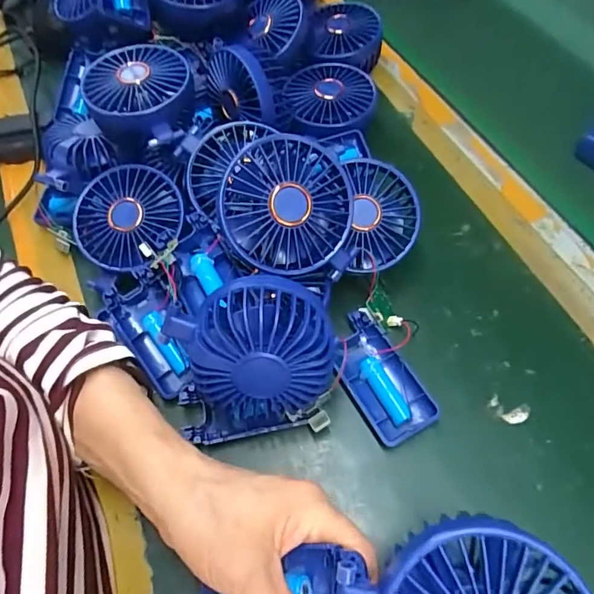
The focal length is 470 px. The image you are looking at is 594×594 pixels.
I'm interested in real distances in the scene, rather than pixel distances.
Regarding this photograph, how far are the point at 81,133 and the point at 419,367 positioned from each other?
343mm

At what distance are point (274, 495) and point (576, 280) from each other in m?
0.29

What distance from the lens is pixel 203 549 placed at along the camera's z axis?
205 mm

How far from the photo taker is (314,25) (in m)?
0.48

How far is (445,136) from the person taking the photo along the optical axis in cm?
43.9

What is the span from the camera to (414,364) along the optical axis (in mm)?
337

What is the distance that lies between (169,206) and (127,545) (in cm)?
23.7

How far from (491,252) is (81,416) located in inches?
12.68

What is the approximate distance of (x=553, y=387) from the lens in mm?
321

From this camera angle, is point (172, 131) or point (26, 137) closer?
point (172, 131)

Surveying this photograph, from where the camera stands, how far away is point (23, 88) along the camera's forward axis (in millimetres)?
558

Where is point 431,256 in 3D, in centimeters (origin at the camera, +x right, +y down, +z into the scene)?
(11.1, -3.4, 38.5)

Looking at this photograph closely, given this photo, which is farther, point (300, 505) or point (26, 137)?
point (26, 137)

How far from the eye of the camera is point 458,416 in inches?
12.66

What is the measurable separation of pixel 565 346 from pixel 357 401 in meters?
0.16

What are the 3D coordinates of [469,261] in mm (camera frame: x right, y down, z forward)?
(141, -29, 381)

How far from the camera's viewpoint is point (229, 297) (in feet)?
0.88

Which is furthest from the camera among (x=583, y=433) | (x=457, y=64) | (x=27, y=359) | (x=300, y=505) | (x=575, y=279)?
(x=457, y=64)

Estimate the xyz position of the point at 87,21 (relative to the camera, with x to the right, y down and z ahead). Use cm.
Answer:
(-20.3, -26.6, 45.0)

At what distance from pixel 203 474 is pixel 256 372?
62 millimetres

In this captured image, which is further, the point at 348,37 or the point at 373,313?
the point at 348,37

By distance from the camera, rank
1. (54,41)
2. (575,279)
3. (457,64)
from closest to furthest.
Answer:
1. (575,279)
2. (54,41)
3. (457,64)

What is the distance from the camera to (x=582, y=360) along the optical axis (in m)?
0.33
